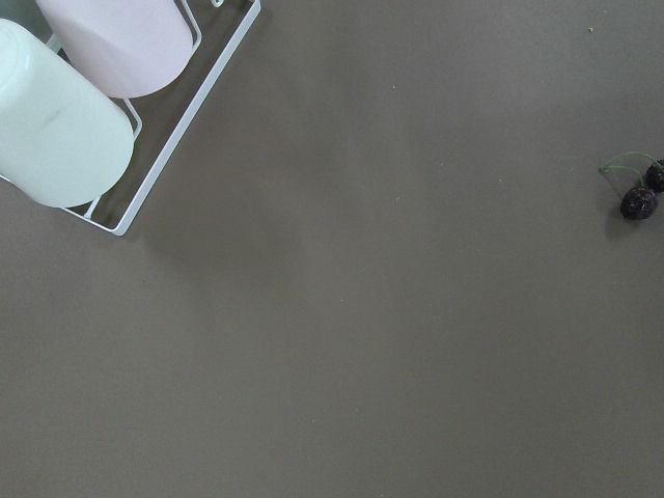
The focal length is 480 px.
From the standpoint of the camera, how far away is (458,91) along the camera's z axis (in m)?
0.40

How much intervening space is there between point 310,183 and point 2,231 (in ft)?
0.77

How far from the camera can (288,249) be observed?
366mm

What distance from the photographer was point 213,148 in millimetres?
379

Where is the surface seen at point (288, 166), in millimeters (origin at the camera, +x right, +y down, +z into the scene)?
(-34, -67, 379)

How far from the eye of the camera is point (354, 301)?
0.36m

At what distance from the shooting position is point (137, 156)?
37.5 centimetres

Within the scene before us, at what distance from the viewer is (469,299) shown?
36.3cm

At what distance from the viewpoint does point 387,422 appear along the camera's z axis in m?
0.34

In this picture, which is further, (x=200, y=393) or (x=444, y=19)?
(x=444, y=19)

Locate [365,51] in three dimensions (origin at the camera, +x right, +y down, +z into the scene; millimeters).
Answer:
(28, -167, 401)

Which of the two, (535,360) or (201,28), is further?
(201,28)

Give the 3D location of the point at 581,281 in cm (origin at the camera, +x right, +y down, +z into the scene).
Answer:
(19.0, 2.3, 36.9)

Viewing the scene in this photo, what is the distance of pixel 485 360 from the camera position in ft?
1.16

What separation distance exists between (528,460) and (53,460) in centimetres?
33.1

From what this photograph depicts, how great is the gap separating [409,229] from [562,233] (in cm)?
12.0

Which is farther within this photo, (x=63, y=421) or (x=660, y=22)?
(x=660, y=22)

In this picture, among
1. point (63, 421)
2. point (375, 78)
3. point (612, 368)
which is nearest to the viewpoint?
point (63, 421)

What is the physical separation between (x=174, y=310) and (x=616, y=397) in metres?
0.33

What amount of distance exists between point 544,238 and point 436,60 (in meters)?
0.17

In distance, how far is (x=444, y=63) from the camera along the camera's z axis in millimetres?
402

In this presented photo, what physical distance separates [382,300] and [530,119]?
194mm

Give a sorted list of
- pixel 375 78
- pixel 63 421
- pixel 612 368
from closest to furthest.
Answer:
pixel 63 421
pixel 612 368
pixel 375 78
